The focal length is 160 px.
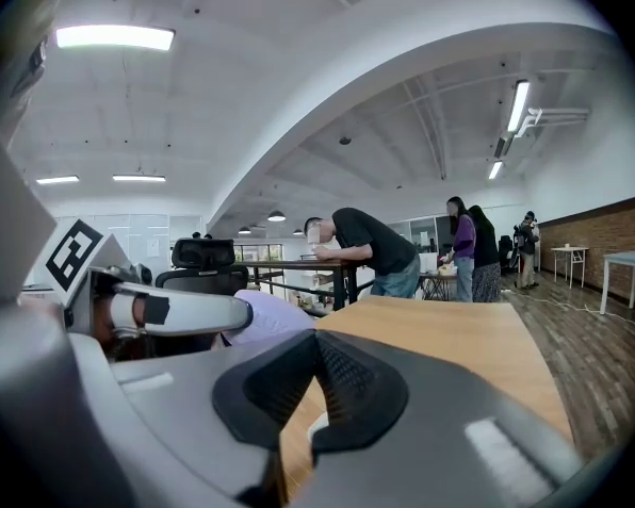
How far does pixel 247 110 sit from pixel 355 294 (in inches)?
127.12

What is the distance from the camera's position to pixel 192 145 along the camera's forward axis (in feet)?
8.98

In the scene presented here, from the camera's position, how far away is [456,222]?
4.703 ft

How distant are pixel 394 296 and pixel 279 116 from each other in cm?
202.3

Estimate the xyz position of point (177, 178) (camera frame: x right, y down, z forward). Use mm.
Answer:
(-4075, -2195, 3535)

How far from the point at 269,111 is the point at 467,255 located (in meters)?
2.85

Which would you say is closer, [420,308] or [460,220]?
[420,308]

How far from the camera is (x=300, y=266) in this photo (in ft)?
4.05

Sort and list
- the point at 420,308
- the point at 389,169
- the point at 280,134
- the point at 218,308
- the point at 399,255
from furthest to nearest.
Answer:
the point at 389,169
the point at 280,134
the point at 399,255
the point at 420,308
the point at 218,308

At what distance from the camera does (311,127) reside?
1181mm

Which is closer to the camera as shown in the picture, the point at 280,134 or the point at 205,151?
the point at 280,134

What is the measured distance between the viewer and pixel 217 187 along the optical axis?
355.6 cm

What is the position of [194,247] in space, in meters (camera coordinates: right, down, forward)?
(-0.591, -0.030, 0.663)

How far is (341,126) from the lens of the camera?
2.78 m

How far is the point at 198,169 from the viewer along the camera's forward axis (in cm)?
367.9

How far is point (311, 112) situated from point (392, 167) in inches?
176.49

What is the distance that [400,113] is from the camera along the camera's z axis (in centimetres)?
229.6

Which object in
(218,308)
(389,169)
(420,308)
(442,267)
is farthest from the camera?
(389,169)

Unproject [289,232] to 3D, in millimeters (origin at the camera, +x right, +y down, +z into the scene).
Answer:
(-1187, -898, 6661)

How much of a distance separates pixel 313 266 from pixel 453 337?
2.904 feet

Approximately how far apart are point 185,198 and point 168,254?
1.67 meters

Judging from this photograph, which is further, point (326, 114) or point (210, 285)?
point (326, 114)

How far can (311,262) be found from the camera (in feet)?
3.77
